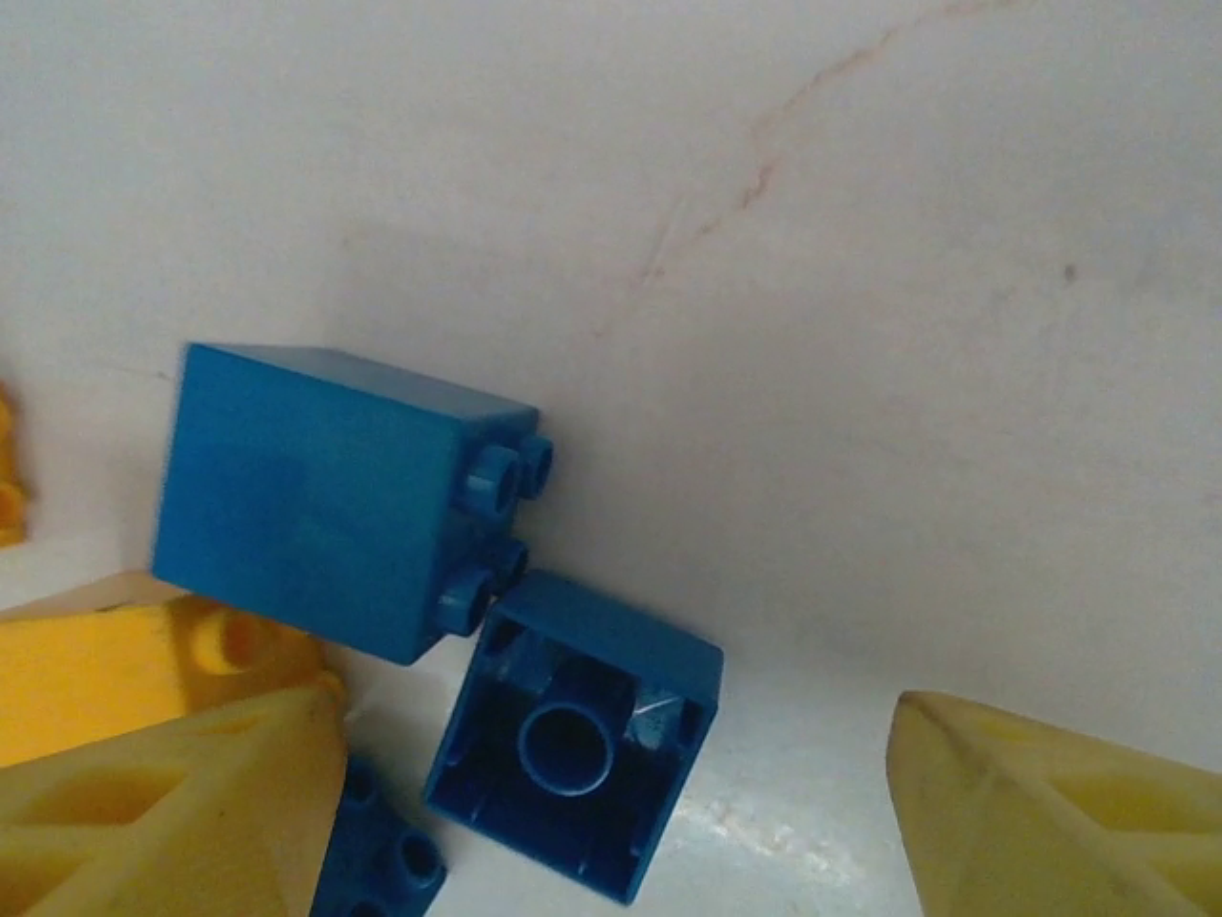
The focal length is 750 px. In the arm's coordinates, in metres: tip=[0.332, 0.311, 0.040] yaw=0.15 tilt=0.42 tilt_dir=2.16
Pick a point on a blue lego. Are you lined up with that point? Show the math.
Blue lego: pixel (587, 702)
Going straight down, the gripper lands at: (624, 712)
Offset right in the image ≈ -0.005 m
Offset up in the image ≈ 0.002 m
Image right, in the arm's axes = (cos(yaw), sin(yaw)) = (cos(0.15), sin(0.15)) = (0.989, 0.149)
Image up, in the arm's axes = (-sin(yaw), cos(yaw)) = (-0.149, 0.989)
Move = offset right × image right + offset up × image up = -0.005 × (0.989, 0.149) + 0.002 × (-0.149, 0.989) = (-0.005, 0.001) m
New position = tip + move = (0.332, 0.311) + (-0.005, 0.001) = (0.327, 0.312) m
Length of the move = √((-0.005)² + 0.001²) = 0.005 m
Lined up (within 0.02 m)? 0.005 < 0.02, so yes
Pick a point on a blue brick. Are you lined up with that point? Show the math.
Blue brick: pixel (384, 870)
Going straight down, the gripper lands at: (624, 712)
Offset right in the image ≈ -0.038 m
Offset up in the image ≈ -0.032 m
Image right, in the arm's axes = (cos(yaw), sin(yaw)) = (cos(0.15), sin(0.15)) = (0.989, 0.149)
Image up, in the arm's axes = (-sin(yaw), cos(yaw)) = (-0.149, 0.989)
Move = offset right × image right + offset up × image up = -0.038 × (0.989, 0.149) + (-0.032) × (-0.149, 0.989) = (-0.033, -0.037) m
New position = tip + move = (0.332, 0.311) + (-0.033, -0.037) = (0.299, 0.274) m
Length of the move = √((-0.033)² + (-0.037)²) = 0.050 m
Lined up (within 0.02 m)? 0.050 ≥ 0.02, so no
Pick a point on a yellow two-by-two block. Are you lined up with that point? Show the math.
Yellow two-by-two block: pixel (86, 677)
Going straight down, the gripper lands at: (624, 712)
Offset right in the image ≈ -0.072 m
Offset up in the image ≈ 0.003 m
Image right, in the arm's axes = (cos(yaw), sin(yaw)) = (cos(0.15), sin(0.15)) = (0.989, 0.149)
Image up, in the arm's axes = (-sin(yaw), cos(yaw)) = (-0.149, 0.989)
Move = offset right × image right + offset up × image up = -0.072 × (0.989, 0.149) + 0.003 × (-0.149, 0.989) = (-0.072, -0.008) m
New position = tip + move = (0.332, 0.311) + (-0.072, -0.008) = (0.260, 0.303) m
Length of the move = √((-0.072)² + (-0.008)²) = 0.072 m
Lined up (within 0.02 m)? 0.072 ≥ 0.02, so no
